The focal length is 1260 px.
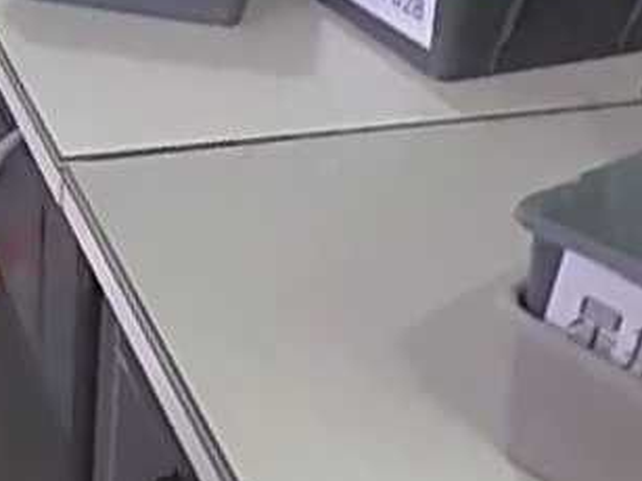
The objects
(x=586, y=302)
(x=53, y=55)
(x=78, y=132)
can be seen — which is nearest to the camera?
(x=586, y=302)

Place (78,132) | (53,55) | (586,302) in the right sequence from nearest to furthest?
(586,302)
(78,132)
(53,55)

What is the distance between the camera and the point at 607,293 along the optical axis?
37.8 centimetres

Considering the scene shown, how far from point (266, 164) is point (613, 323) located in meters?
0.247

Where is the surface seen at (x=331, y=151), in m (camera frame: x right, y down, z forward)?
(0.005, -0.043, 0.602)

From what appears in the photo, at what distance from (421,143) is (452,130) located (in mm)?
22

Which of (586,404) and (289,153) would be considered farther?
(289,153)

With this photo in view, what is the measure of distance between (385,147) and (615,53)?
193mm

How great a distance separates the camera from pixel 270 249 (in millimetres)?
576

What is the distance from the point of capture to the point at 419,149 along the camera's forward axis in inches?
24.31

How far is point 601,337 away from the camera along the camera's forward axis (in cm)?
38.4

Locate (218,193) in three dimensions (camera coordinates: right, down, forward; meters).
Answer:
(-0.047, -0.022, 0.578)

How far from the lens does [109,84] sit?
630 mm

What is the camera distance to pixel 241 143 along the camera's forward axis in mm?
591

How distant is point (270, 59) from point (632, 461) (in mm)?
351

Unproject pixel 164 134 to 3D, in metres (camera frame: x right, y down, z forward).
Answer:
(-0.074, -0.050, 0.588)

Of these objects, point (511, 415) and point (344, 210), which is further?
point (344, 210)

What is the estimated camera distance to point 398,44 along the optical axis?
69.0 centimetres

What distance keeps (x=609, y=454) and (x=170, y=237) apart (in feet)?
0.788

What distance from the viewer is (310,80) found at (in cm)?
65.5

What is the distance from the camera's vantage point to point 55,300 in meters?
0.715

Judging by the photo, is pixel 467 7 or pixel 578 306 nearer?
pixel 578 306

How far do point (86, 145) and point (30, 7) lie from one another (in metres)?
0.151
